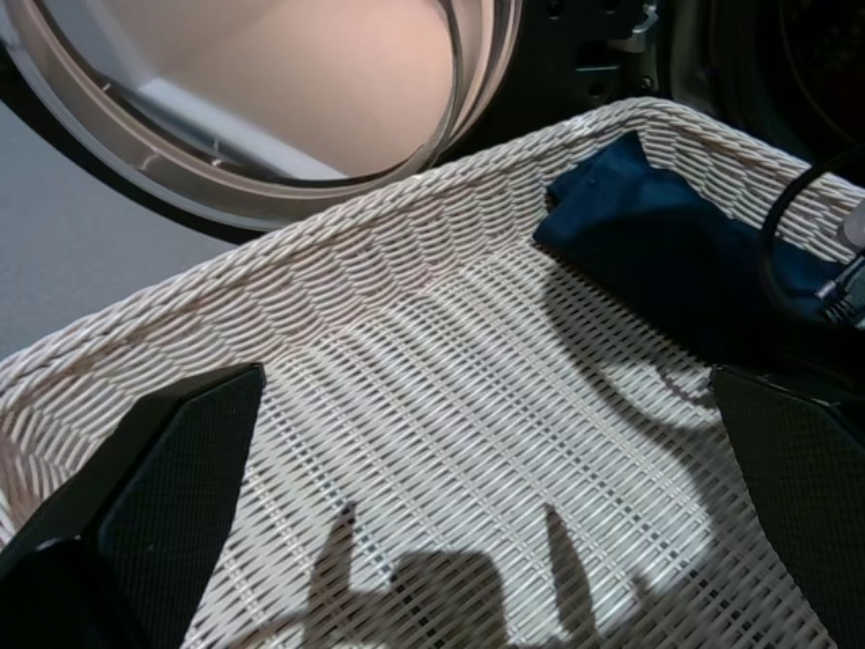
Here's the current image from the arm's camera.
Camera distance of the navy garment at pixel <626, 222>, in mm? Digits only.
331
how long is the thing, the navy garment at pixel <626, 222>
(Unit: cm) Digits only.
15.3
